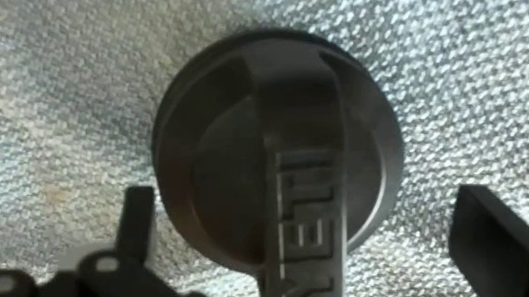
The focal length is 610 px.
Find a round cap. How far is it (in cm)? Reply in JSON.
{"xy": [225, 167], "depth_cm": 16.3}
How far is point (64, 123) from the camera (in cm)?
22.4
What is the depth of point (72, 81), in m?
0.218
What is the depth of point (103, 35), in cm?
21.3
